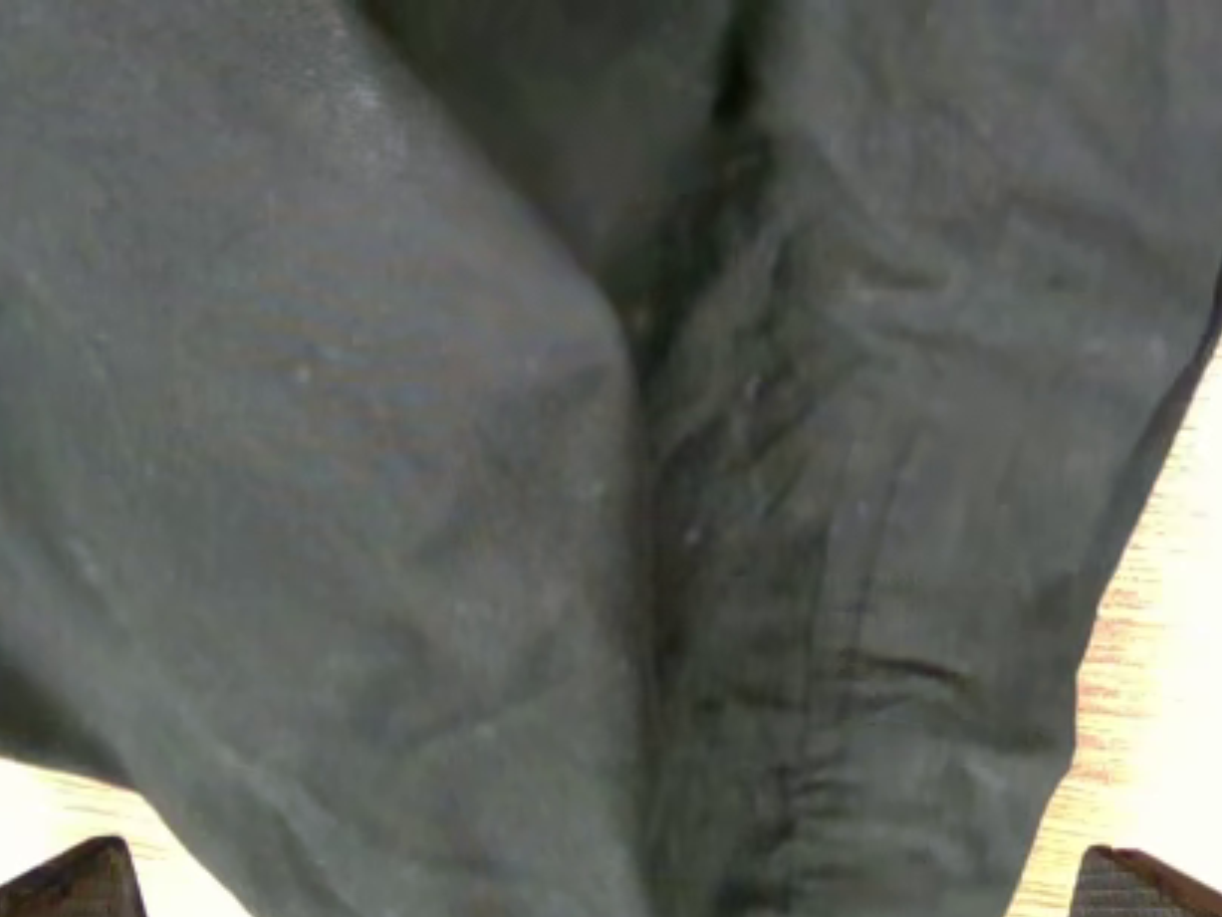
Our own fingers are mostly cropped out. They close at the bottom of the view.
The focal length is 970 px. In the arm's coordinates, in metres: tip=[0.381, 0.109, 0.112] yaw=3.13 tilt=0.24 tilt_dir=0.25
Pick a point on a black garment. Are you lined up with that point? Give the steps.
Black garment: at (739, 386)
Where the gripper would land: (759, 450)
Error right in the picture: about -0.005 m
Error up in the picture: about 0.013 m
Picture right, in the arm's axes = (cos(yaw), sin(yaw)) = (cos(3.13), sin(3.13)) = (-1.000, 0.012)
Picture up, in the arm's axes = (-sin(yaw), cos(yaw)) = (-0.012, -1.000)
Move = error right * picture right + error up * picture up = -0.005 * (-1.000, 0.012) + 0.013 * (-0.012, -1.000) = (0.005, -0.013) m
Goal = tip + move = (0.381, 0.109) + (0.005, -0.013) = (0.386, 0.096) m
Length of the move = sqrt(0.005^2 + (-0.013)^2) = 0.014 m
Lined up (within 0.02 m)? 0.014 < 0.02, so yes
